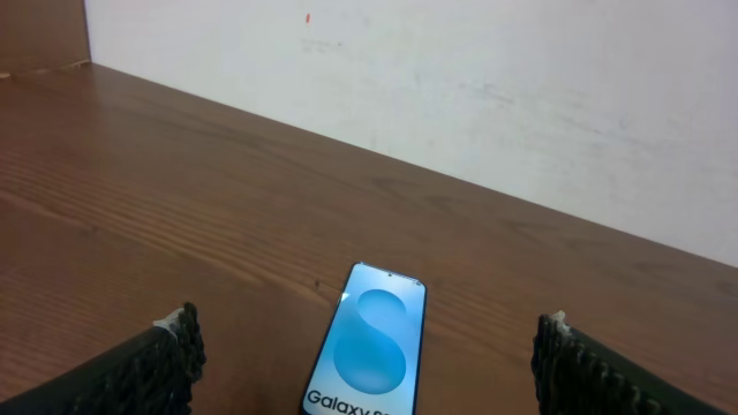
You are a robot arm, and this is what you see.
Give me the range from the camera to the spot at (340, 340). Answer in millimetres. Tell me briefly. From where the picture was taken, the spot at (340, 340) is about 283 millimetres away.
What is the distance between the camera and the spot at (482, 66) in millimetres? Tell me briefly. From the lens, the spot at (482, 66) is about 527 millimetres away.
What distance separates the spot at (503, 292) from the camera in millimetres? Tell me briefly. The depth of the spot at (503, 292) is 398 millimetres.
